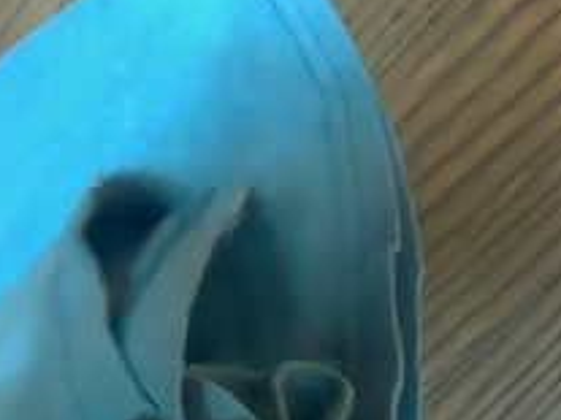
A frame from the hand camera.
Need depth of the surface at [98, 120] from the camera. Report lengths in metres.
0.27 metres

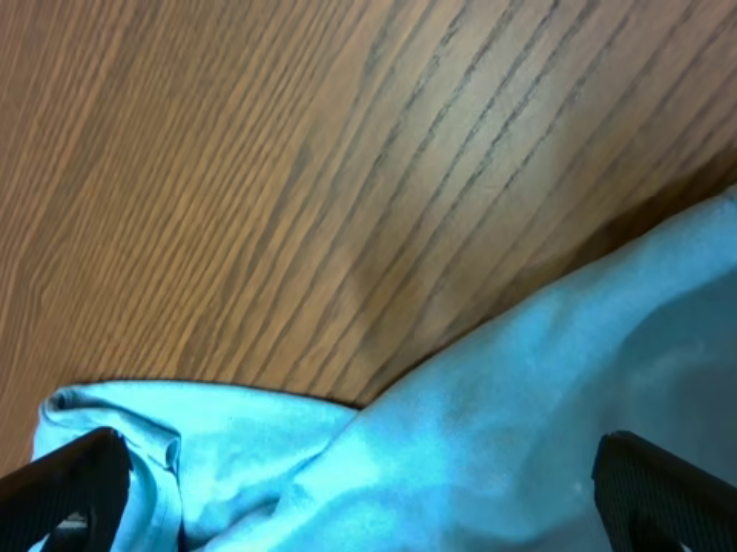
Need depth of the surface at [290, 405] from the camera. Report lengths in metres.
0.21 metres

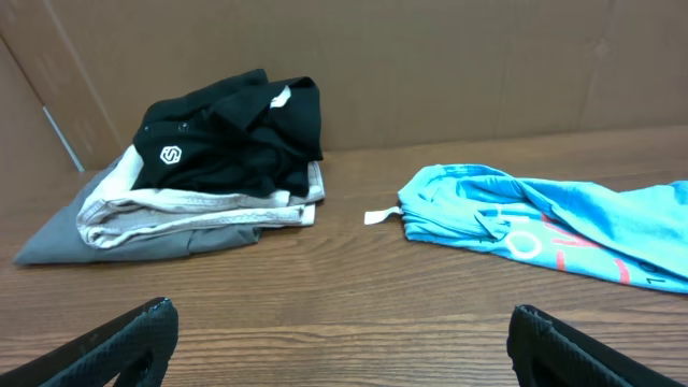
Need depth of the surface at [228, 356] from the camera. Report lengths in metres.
0.28 metres

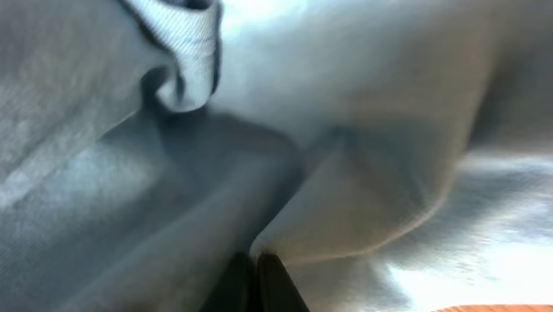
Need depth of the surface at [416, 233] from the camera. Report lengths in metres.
0.10 metres

